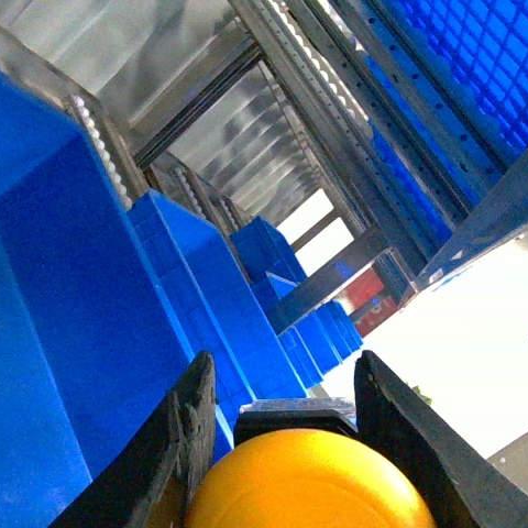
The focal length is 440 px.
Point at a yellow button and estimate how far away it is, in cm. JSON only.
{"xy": [314, 484], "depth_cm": 6.3}
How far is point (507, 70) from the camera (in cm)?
31.5
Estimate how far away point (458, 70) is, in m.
0.384
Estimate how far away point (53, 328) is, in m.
0.537
